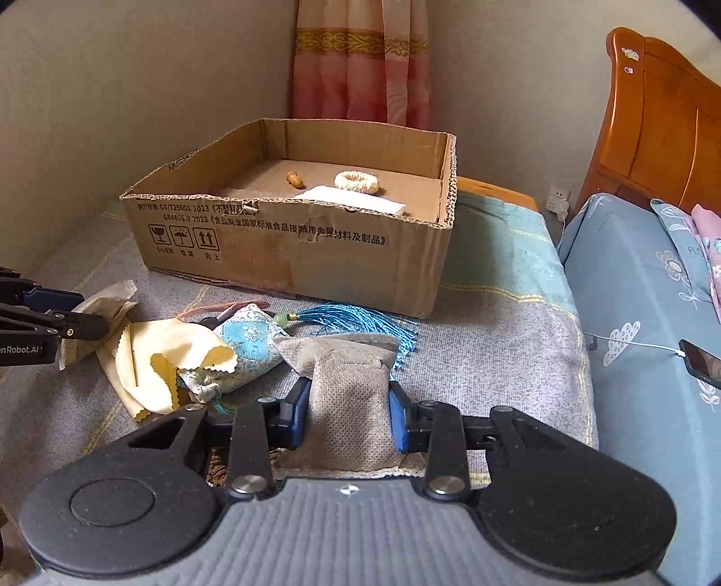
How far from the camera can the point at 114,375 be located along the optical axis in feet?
0.61

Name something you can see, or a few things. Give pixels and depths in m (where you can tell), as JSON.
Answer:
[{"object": "blue embroidered sachet", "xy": [246, 347], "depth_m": 0.194}, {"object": "cable", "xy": [652, 345]}, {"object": "wooden headboard", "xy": [667, 113]}, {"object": "blue tassel", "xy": [356, 318], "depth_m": 0.231}, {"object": "grey fabric sachet", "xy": [347, 388], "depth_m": 0.131}]

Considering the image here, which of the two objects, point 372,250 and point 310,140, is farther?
point 310,140

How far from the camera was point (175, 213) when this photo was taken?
214 mm

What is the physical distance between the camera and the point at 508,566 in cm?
3.5

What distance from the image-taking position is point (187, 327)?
193 millimetres

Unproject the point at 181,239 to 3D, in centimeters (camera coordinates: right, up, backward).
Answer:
(-12.9, 5.4, -23.1)

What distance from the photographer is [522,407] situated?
0.609 feet

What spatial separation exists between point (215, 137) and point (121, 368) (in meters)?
0.54

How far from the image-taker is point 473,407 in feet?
0.61

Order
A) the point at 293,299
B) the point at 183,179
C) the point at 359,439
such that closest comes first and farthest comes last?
the point at 359,439, the point at 293,299, the point at 183,179

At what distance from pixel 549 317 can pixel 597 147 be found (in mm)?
1000

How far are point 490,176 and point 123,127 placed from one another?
1164mm

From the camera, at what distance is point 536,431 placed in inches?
2.99

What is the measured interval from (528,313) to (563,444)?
19.7 cm

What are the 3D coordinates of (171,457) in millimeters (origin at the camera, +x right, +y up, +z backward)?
(-39, -32, -60)

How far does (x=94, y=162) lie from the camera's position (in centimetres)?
32.5

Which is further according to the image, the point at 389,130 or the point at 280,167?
the point at 280,167
